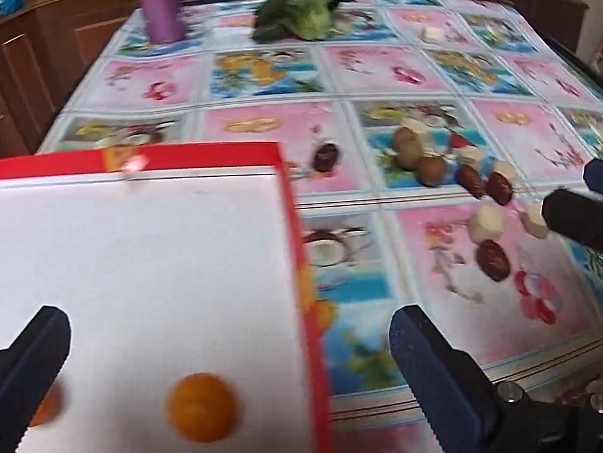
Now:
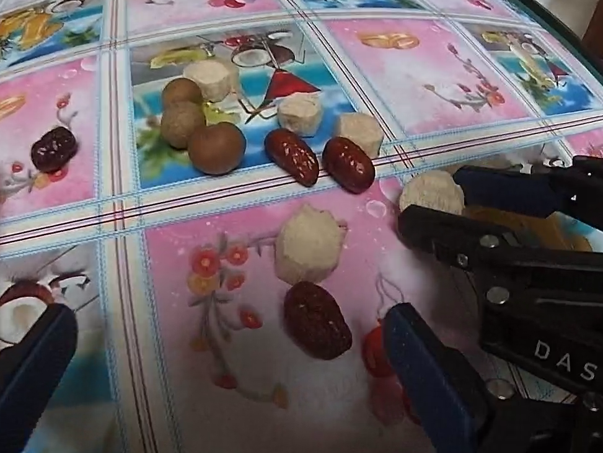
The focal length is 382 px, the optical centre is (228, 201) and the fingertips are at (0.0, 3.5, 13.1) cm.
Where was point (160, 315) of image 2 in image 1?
[412, 254]
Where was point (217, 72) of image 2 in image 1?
[420, 127]
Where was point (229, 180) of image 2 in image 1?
[438, 190]
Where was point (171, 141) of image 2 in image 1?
[403, 164]
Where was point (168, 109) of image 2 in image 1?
[400, 145]
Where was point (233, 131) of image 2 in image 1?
[444, 162]
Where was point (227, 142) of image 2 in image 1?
[441, 167]
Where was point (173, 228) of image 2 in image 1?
[412, 211]
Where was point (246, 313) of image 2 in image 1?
[457, 256]
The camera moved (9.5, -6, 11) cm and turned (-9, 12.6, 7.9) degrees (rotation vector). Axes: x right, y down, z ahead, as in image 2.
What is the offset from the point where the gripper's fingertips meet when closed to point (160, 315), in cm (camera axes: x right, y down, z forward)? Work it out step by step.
Match in image 1: (412, 254)
Lens distortion: too large to triangulate
Estimated depth ≈ 13.9 cm
Right of the camera ≈ -2.6 cm
Down from the camera ≈ 4.3 cm
From the fingertips = (right, down, depth) - fingertips = (-2.6, 4.3, 13.9) - (0.0, 3.5, 13.1) = (-2.6, 0.8, 0.8) cm
Is that point where the fingertips would close? maybe
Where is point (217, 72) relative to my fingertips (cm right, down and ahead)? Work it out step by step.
Match in image 1: (420, 127)
Lens distortion: too large to triangulate
Estimated depth ≈ 20.5 cm
Right of the camera ≈ -0.6 cm
Down from the camera ≈ -7.2 cm
From the fingertips = (right, down, depth) - fingertips = (-0.6, -7.2, 20.5) - (0.0, 3.5, 13.1) = (-0.6, -10.7, 7.4) cm
Is that point where the fingertips would close? no
